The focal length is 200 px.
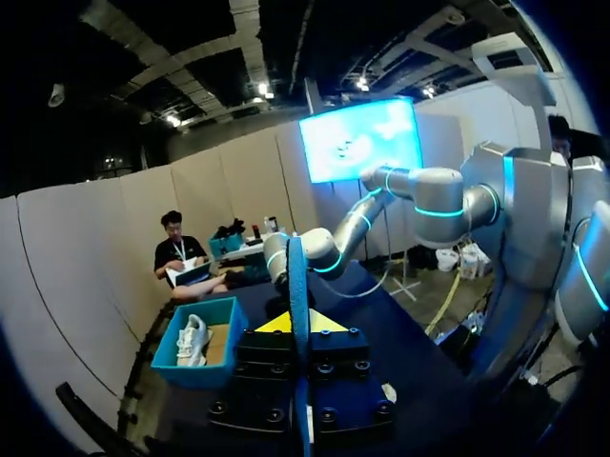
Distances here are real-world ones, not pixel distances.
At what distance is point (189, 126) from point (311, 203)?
5.834m

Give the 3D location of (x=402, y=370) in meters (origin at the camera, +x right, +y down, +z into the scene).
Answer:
(0.300, 0.416, 0.448)

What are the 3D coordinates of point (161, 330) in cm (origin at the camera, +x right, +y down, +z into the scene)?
(-173.4, 119.7, 180.1)

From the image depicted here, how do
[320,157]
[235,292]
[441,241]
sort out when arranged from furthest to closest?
[320,157]
[235,292]
[441,241]

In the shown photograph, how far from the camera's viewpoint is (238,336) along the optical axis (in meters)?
0.650

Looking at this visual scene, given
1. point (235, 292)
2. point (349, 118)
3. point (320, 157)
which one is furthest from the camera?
point (320, 157)

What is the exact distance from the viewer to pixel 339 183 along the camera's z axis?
2123 mm

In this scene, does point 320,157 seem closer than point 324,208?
Yes

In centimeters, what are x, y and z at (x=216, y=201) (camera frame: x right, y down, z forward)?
(-108.9, -40.3, 236.1)

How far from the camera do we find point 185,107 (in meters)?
4.224

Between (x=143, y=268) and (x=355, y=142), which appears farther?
(x=143, y=268)

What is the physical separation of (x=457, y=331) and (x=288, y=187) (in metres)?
2.082

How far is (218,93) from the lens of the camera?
4.069m

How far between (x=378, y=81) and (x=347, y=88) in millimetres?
1072

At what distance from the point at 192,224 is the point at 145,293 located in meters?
1.146

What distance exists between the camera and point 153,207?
2.073 meters

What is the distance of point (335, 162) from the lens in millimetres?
1714

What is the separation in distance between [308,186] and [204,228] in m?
1.474

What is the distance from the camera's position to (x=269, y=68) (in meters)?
3.735

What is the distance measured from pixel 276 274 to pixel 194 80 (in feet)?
16.852

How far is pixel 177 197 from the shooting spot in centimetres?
236.6

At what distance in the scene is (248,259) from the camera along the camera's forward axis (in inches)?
80.66
